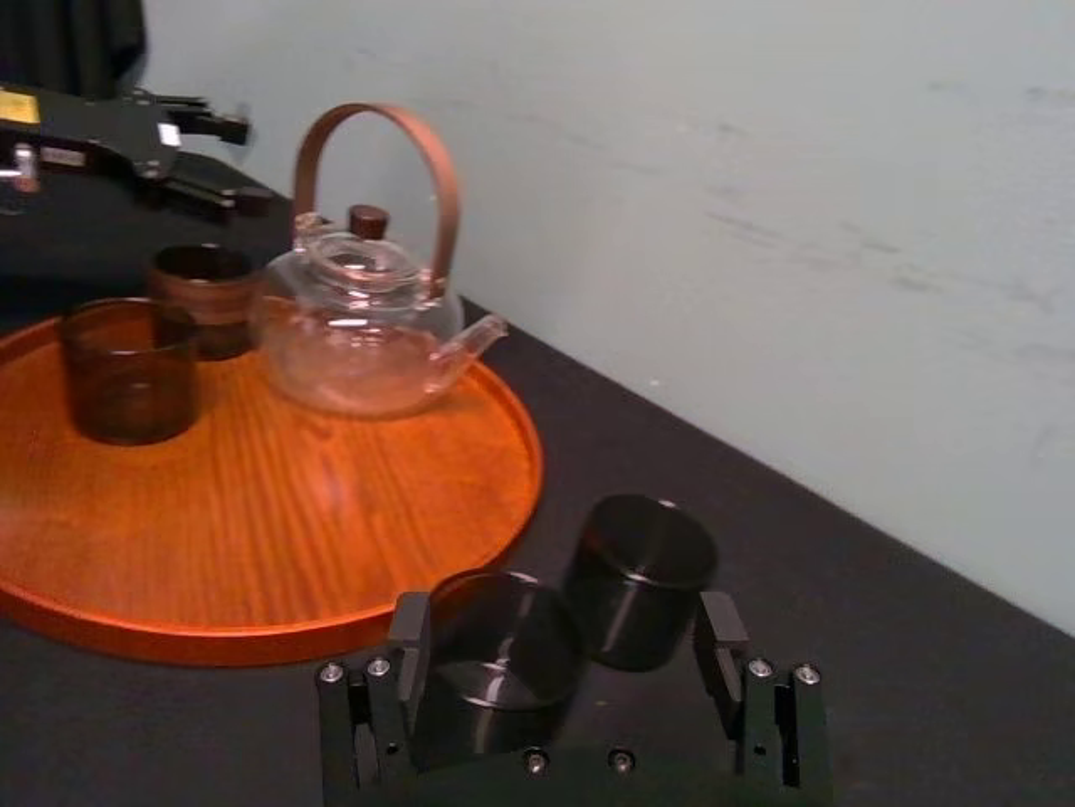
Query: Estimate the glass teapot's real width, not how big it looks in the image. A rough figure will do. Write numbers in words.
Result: Fourteen centimetres.
